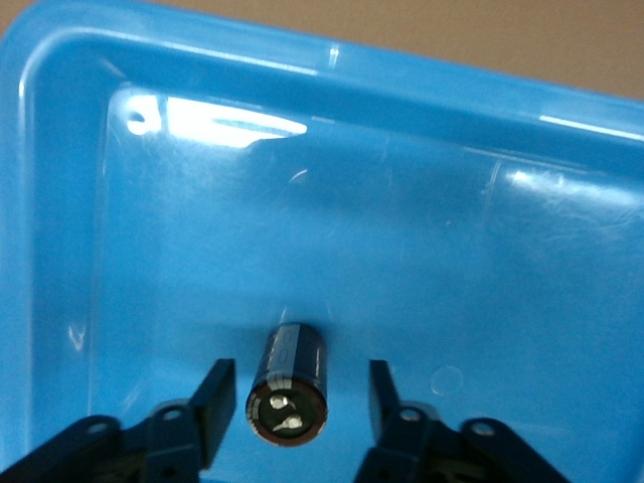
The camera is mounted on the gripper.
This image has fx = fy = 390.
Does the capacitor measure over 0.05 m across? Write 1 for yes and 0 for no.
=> 0
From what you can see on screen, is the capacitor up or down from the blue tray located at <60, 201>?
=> down
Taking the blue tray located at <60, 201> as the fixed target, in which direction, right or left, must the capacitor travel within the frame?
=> left
